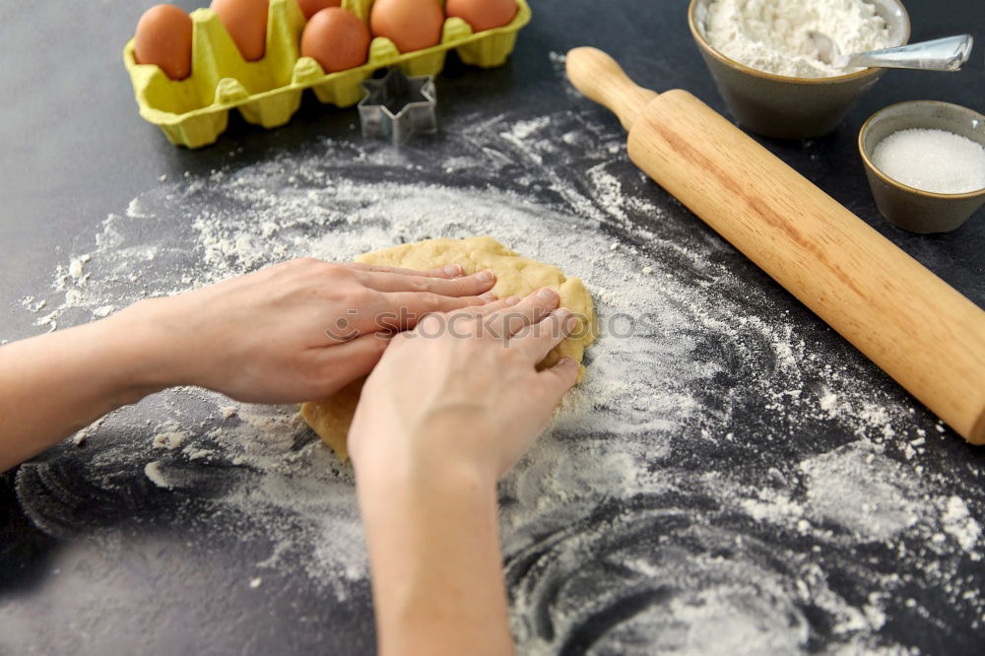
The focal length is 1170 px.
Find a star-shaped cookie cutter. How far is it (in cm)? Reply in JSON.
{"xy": [398, 106], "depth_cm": 94.9}
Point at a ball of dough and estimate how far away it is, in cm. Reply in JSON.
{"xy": [505, 284], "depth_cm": 79.5}
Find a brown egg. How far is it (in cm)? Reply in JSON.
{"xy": [336, 39], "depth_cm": 90.9}
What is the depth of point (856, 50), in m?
0.849
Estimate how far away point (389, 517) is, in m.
0.624
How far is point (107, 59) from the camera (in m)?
1.015
